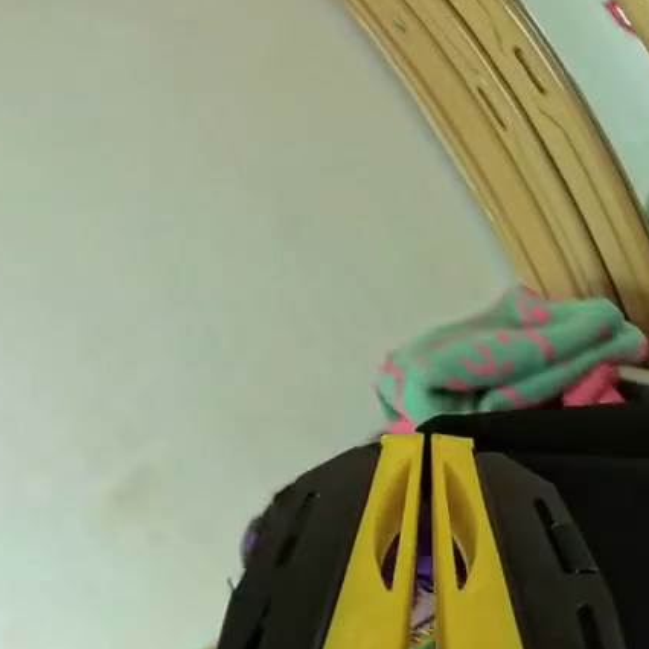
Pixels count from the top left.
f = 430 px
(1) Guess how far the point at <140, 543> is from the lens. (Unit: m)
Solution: 0.967 m
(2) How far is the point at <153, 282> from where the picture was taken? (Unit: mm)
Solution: 976 mm
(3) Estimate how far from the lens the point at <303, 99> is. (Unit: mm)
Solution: 987 mm
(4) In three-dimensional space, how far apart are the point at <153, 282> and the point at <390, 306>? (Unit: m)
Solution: 0.541 m
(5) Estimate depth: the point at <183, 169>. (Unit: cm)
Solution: 96.8 cm
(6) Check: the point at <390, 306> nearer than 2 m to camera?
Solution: yes
